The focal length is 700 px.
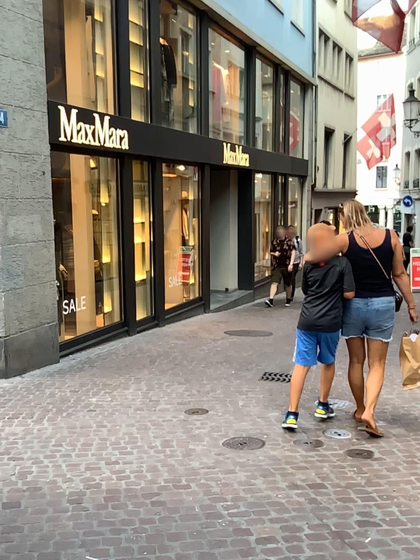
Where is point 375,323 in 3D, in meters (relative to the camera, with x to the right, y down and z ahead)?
(1.14, 0.30, 4.92)

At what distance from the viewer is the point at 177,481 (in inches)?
154

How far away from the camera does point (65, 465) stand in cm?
415

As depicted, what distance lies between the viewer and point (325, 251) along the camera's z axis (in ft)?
16.1

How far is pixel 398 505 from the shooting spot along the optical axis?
3566 mm

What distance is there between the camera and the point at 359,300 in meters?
4.91

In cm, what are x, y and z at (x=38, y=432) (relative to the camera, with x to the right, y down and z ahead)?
(-121, 108, 486)

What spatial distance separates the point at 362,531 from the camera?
323cm

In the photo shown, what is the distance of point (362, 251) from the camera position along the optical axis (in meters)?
4.89

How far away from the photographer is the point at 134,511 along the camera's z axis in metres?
3.46

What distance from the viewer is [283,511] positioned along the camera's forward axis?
11.4 ft
